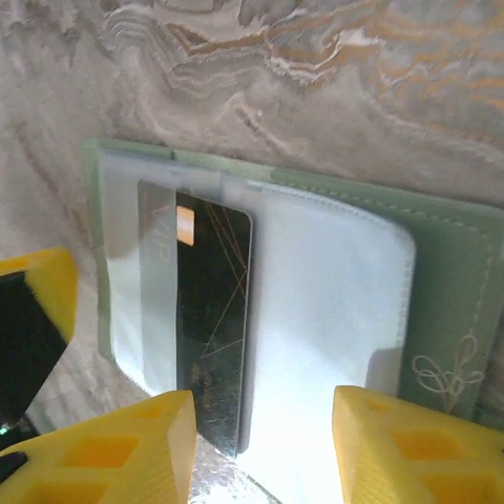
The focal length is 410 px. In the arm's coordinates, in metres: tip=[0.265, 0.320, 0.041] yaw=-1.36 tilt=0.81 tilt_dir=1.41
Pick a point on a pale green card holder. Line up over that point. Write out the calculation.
Pale green card holder: pixel (466, 240)
Where the gripper would land: (317, 376)
Gap right in the picture ~ 0.034 m
Gap up in the picture ~ 0.039 m
Picture right, in the arm's axes = (cos(yaw), sin(yaw)) = (cos(-1.36), sin(-1.36)) = (0.209, -0.978)
Picture up, in the arm's axes = (-sin(yaw), cos(yaw)) = (0.978, 0.209)
Move = gap right * picture right + gap up * picture up = 0.034 * (0.209, -0.978) + 0.039 * (0.978, 0.209) = (0.045, -0.025) m
Target = tip + move = (0.265, 0.320) + (0.045, -0.025) = (0.310, 0.295) m
Length of the move = sqrt(0.045**2 + (-0.025)**2) = 0.051 m
Already lined up (within 0.02 m)? 0.051 >= 0.02, so no
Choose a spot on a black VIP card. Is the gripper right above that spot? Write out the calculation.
Black VIP card: pixel (212, 231)
Where the gripper would land: (317, 376)
Gap right in the picture ~ -0.035 m
Gap up in the picture ~ 0.036 m
Picture right, in the arm's axes = (cos(yaw), sin(yaw)) = (cos(-1.36), sin(-1.36)) = (0.209, -0.978)
Picture up, in the arm's axes = (-sin(yaw), cos(yaw)) = (0.978, 0.209)
Move = gap right * picture right + gap up * picture up = -0.035 * (0.209, -0.978) + 0.036 * (0.978, 0.209) = (0.028, 0.042) m
Target = tip + move = (0.265, 0.320) + (0.028, 0.042) = (0.293, 0.362) m
Length of the move = sqrt(0.028**2 + 0.042**2) = 0.050 m
Lined up (within 0.02 m)? 0.050 >= 0.02, so no
